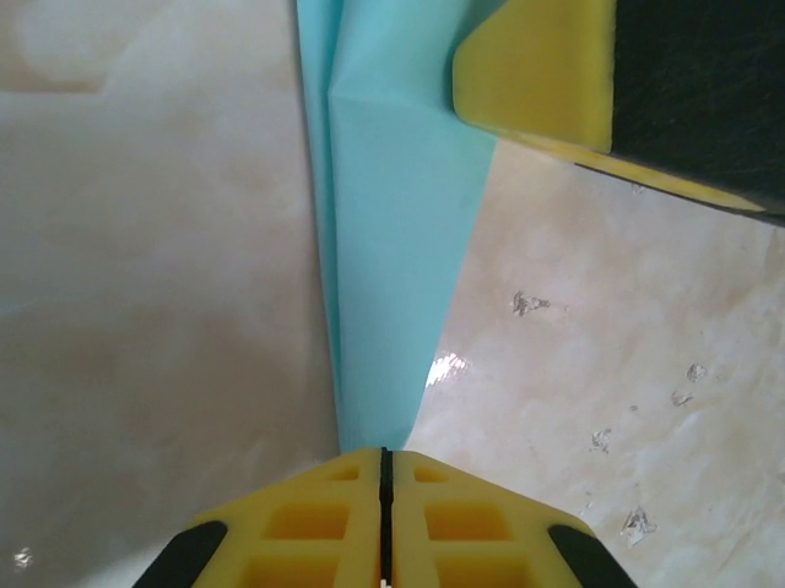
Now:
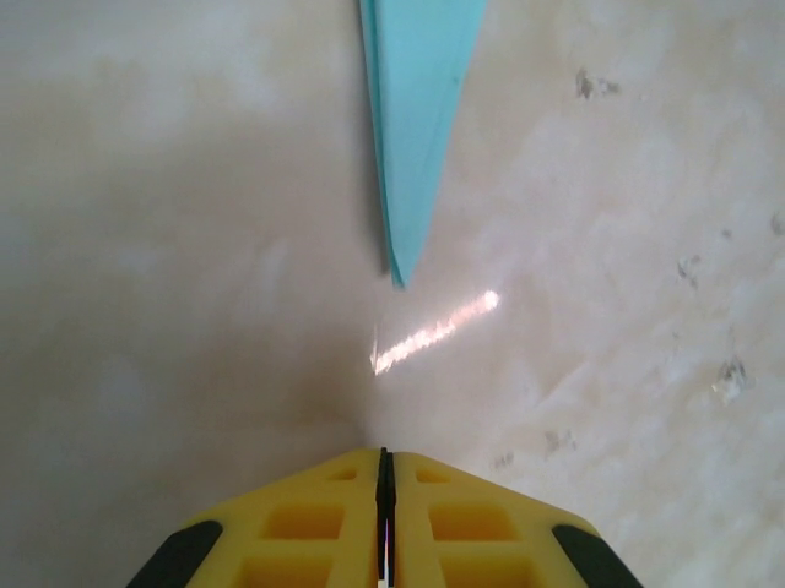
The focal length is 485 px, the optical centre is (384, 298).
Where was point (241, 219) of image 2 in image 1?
[234, 422]
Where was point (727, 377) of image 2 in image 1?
[632, 525]
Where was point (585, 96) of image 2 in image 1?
[521, 310]
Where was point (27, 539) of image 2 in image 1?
out of view
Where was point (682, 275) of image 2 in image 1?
[595, 444]
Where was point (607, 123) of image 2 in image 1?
[537, 330]
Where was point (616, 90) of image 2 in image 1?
[546, 305]
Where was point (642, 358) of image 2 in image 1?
hidden
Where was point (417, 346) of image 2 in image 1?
hidden
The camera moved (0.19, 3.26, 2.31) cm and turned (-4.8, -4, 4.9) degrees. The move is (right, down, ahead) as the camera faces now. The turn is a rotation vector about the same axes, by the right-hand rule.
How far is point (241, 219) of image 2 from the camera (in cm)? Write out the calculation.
Same point in image 1: (234, 422)
Lens distortion: small
Corrected for the turn = (234, 422) rotated by (4.8, 4, -4.9) degrees = (282, 388)
Shift in y = 388 - 219 = 169 px
Pixels from centre = 388 - 298 = 90 px
Depth = (focal length * move down - pixels from centre * move ahead) / shift = (485 * 3.26 - 90 * 2.31) / 169 = (1581.1 - 207.9) / 169 = 1373.2 / 169 = 8.1 cm
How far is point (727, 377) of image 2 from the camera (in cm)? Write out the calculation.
Same point in image 1: (632, 525)
Lens distortion: small
Corrected for the turn = (632, 525) rotated by (4.8, 4, -4.9) degrees = (684, 462)
Shift in y = 462 - 377 = 85 px
Pixels from centre = 462 - 298 = 164 px
Depth = (focal length * move down - pixels from centre * move ahead) / shift = (485 * 3.26 - 164 * 2.31) / 85 = (1581.1 - 378.84) / 85 = 1202.26 / 85 = 14.1 cm
